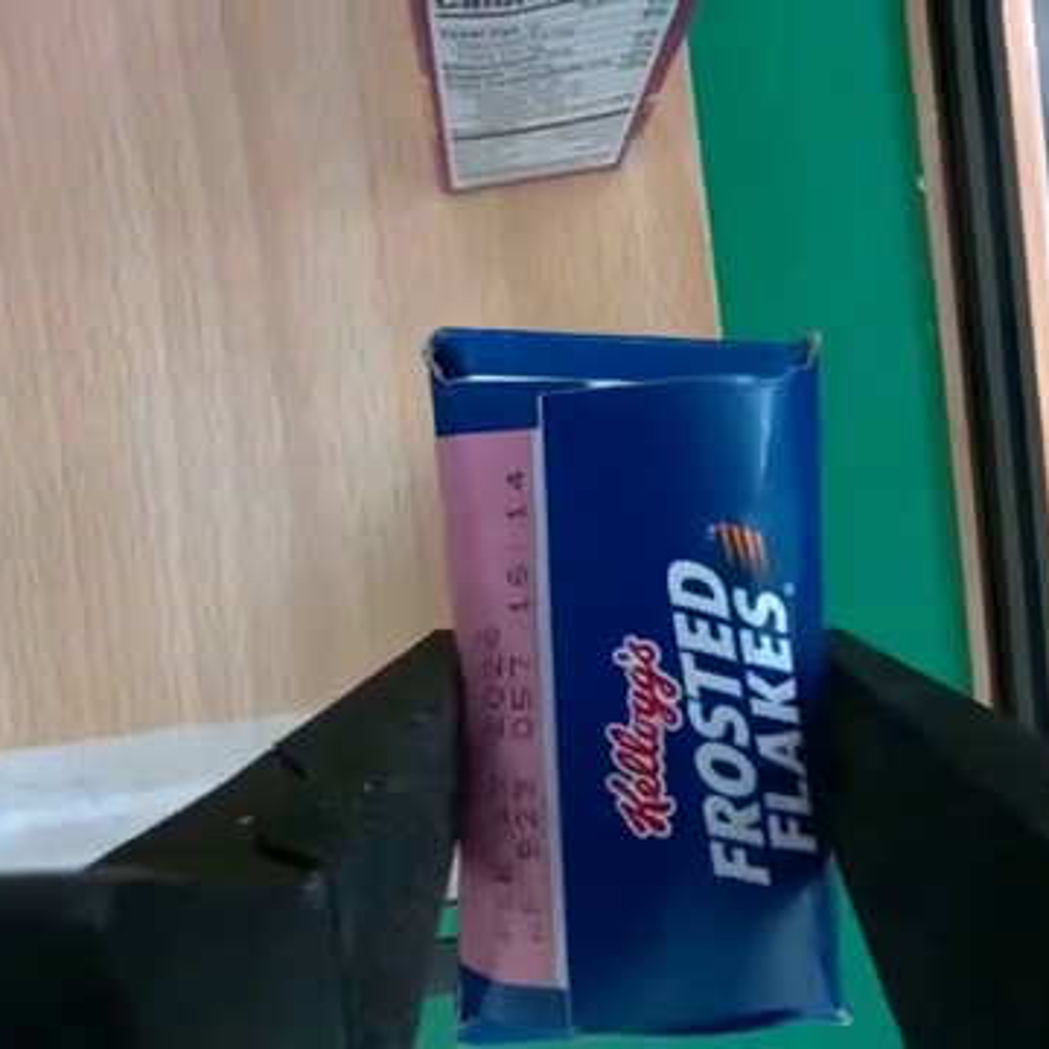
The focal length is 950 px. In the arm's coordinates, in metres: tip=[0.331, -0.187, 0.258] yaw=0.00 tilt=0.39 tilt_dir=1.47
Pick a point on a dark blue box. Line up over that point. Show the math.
Dark blue box: at (645, 700)
Going straight down, the gripper lands at: (656, 681)
Offset right in the image ≈ -0.003 m
Offset up in the image ≈ 0.001 m
Image right, in the arm's axes = (cos(yaw), sin(yaw)) = (cos(0.00), sin(0.00)) = (1.000, 0.000)
Image up, in the arm's axes = (-sin(yaw), cos(yaw)) = (0.000, 1.000)
Move = offset right × image right + offset up × image up = -0.003 × (1.000, 0.000) + 0.001 × (0.000, 1.000) = (-0.003, 0.001) m
New position = tip + move = (0.331, -0.187) + (-0.003, 0.001) = (0.328, -0.186) m
Distance to move = √((-0.003)² + 0.001²) = 0.003 m
Lined up before moving (within 0.02 m)? 0.003 < 0.02, so yes
